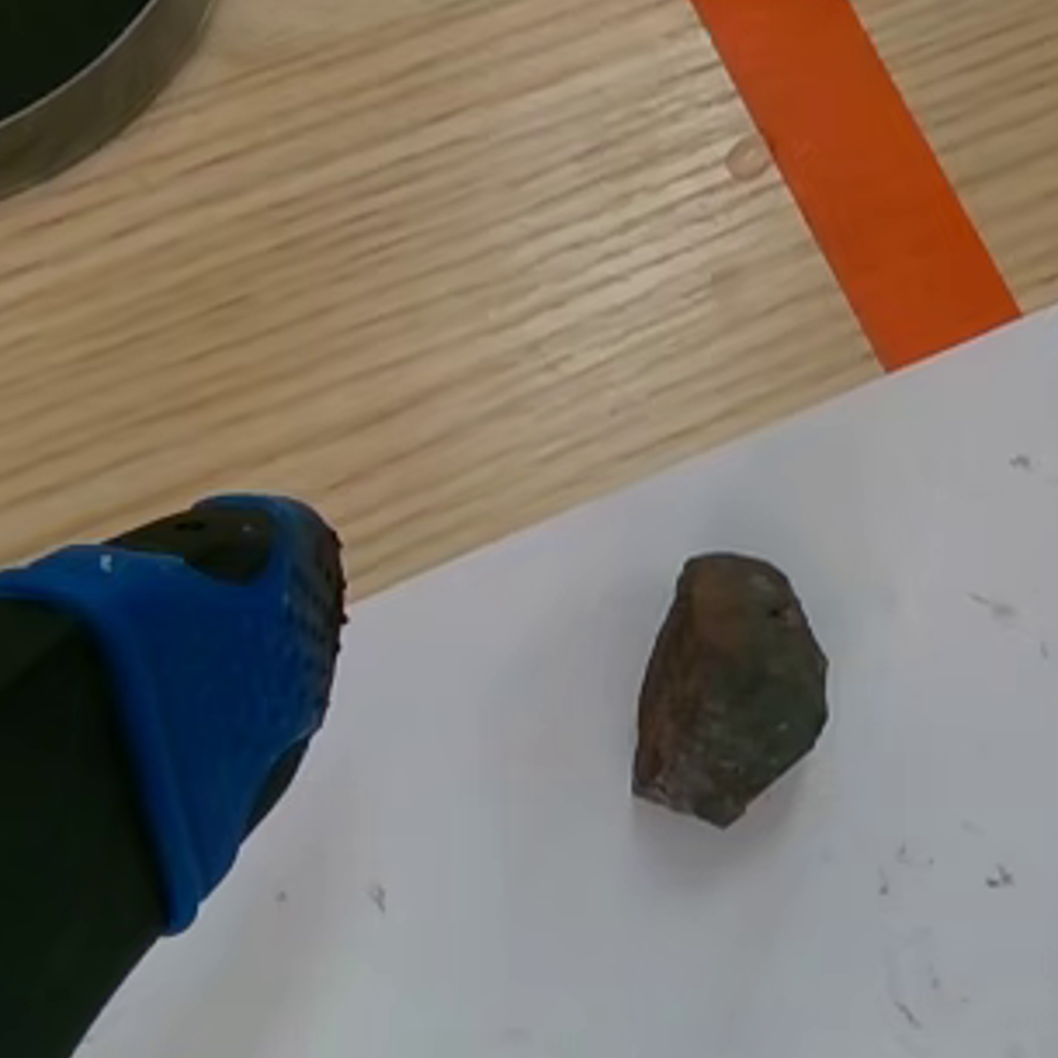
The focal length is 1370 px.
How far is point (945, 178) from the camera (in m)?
0.176
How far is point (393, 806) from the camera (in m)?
0.146
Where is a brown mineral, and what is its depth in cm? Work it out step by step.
Location: (737, 667)
Edges: (693, 812), (779, 574)
Apparent size = √((779 - 693)² + (812 - 574)²) = 253 px
Actual size ≈ 2.6 cm
Depth = focal length · actual size / apparent size = 1370 · 2.6 / 253 = 14.1 cm
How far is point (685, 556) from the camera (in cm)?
15.8
